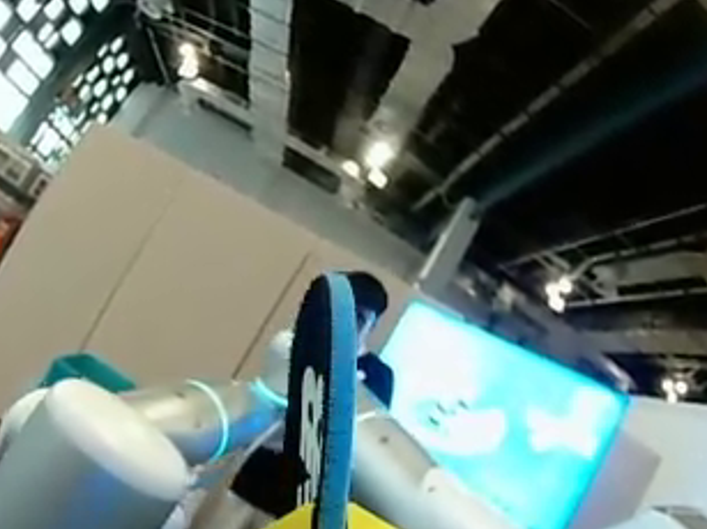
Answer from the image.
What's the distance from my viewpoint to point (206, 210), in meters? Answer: 2.36
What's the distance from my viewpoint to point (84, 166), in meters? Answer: 2.42
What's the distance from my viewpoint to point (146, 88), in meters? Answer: 8.25
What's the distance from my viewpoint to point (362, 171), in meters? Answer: 7.77
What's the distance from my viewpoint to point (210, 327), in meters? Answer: 2.22
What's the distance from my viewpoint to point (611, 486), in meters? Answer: 2.26
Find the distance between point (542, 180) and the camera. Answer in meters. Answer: 5.89
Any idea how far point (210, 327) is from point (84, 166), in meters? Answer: 1.23
